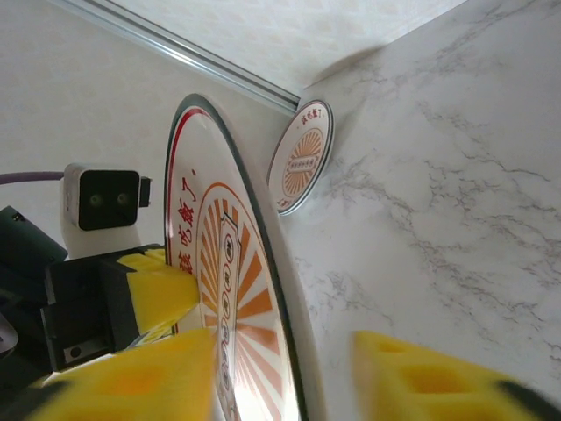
**Question:** depth check: pixel column 507, row 45 vs pixel column 523, row 313, which is farther
**Answer:** pixel column 507, row 45

**Question:** Depth to pixel column 401, row 394, please. No need to be exact.
**Answer:** 2 inches

**Question:** How far is pixel column 152, row 46 from me, looking through this camera? No need to be exact.
**Answer:** 26 inches

**Question:** Of pixel column 424, row 304 and pixel column 191, row 217, is the latter farther from the camera?
**Answer:** no

**Question:** If you stretched a string from pixel column 523, row 313 straight to pixel column 424, row 304, how long would it be? No need to be exact.
**Answer:** 3 inches

